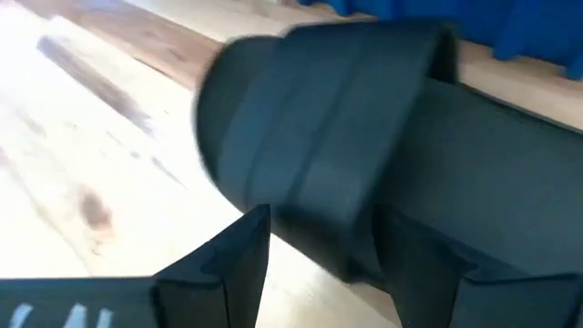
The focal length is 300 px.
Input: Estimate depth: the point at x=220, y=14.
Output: Approximately 24.1 cm.
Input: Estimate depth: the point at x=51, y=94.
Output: Approximately 28.3 cm.
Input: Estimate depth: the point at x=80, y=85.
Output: Approximately 27.3 cm.
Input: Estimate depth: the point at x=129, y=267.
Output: Approximately 19.2 cm.
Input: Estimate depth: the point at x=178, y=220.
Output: Approximately 19.2 cm.
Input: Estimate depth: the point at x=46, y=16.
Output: Approximately 33.3 cm.
